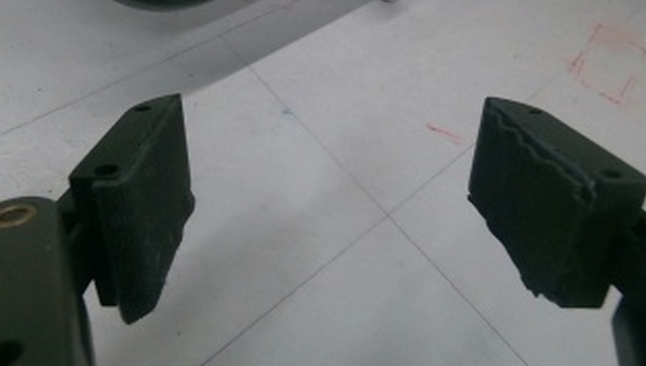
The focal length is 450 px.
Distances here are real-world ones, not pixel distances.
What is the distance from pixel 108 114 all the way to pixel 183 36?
0.044 m

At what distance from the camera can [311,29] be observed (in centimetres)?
18.1

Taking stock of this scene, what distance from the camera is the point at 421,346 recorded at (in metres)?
0.130

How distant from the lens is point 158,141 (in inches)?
3.47

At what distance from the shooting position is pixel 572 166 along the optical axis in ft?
0.258

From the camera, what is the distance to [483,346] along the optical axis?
5.23 inches

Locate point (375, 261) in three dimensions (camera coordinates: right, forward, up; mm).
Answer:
(16, 139, -24)

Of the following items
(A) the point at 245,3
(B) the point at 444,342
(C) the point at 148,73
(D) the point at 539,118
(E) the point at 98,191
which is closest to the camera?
(E) the point at 98,191

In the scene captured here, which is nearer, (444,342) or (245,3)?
(444,342)

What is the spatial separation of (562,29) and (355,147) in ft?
0.413

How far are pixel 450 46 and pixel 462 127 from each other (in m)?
0.042

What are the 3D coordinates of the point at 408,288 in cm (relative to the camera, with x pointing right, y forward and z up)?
(2.6, 13.7, -3.2)

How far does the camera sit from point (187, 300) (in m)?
0.124

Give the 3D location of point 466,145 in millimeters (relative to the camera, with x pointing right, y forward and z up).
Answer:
(53, 167, 14)

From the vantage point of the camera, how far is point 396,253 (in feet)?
0.466

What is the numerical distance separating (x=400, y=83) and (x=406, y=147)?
29mm

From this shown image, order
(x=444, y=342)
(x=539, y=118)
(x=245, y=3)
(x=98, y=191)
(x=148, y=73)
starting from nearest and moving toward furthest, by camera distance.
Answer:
(x=98, y=191), (x=539, y=118), (x=444, y=342), (x=148, y=73), (x=245, y=3)

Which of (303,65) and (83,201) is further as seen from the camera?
(303,65)

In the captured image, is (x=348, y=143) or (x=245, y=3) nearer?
(x=348, y=143)

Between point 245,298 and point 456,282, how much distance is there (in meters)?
0.064

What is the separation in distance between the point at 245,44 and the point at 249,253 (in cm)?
8.4

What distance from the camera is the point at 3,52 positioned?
152 mm

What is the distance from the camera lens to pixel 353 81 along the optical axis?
17.2 centimetres
